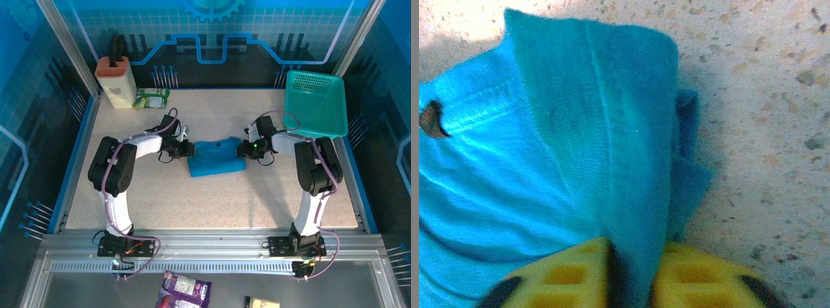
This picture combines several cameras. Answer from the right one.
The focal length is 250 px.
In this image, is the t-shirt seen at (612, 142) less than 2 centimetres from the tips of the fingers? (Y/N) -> N
